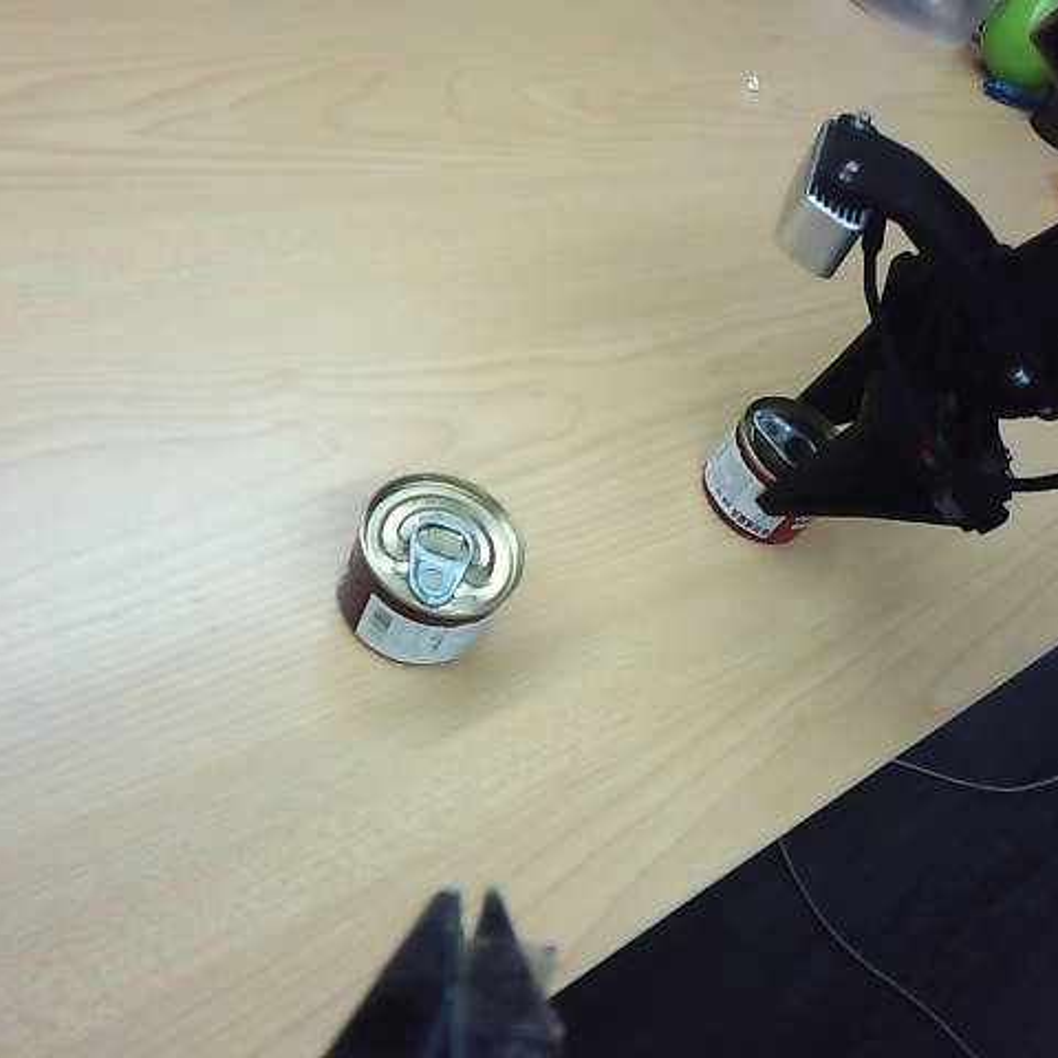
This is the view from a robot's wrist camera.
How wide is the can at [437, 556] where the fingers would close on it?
That'd be about 5 cm.
